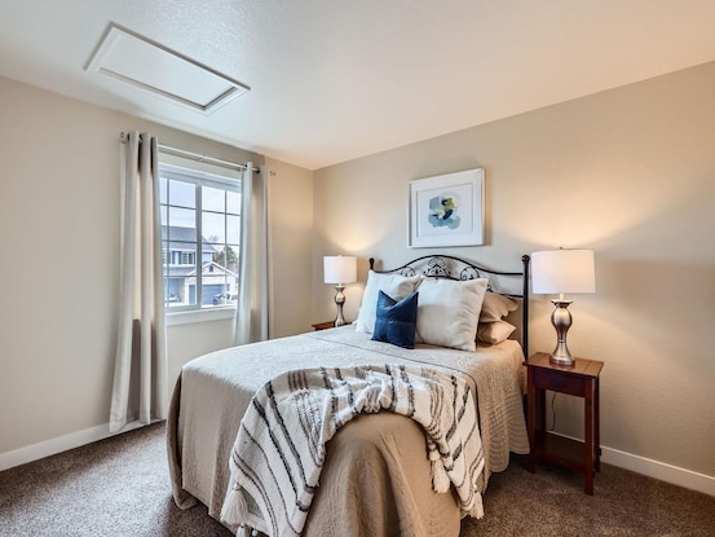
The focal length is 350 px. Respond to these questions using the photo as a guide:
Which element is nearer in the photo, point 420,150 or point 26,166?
point 26,166

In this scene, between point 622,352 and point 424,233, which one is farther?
point 424,233

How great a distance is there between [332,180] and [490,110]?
1800 mm

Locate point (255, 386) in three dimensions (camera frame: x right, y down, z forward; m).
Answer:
(-0.45, 0.52, 1.53)

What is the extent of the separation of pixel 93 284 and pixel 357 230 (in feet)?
7.53

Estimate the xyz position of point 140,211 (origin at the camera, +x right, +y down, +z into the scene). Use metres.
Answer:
(-1.65, -0.43, 2.59)

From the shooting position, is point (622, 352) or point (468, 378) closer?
point (468, 378)

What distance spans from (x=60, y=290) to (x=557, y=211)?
3.44m

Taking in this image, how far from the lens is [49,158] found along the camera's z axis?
2.25 m

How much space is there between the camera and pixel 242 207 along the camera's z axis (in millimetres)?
3328

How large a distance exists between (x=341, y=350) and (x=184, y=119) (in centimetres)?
218

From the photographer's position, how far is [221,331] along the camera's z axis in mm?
3273

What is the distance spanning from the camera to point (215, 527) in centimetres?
164

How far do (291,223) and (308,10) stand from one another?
242 centimetres

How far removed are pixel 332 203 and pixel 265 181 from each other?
2.59 feet

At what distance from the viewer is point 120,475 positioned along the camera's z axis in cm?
204

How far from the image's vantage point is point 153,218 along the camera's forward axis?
8.65ft

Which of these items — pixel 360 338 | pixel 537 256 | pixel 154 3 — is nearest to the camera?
pixel 154 3

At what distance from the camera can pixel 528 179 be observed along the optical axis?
8.57 ft

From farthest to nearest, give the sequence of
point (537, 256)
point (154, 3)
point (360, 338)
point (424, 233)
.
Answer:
1. point (424, 233)
2. point (360, 338)
3. point (537, 256)
4. point (154, 3)

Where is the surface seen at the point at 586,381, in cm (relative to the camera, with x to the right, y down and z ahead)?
(123, 61, 193)

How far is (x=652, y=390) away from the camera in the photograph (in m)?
2.16

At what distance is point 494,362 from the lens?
80.4 inches
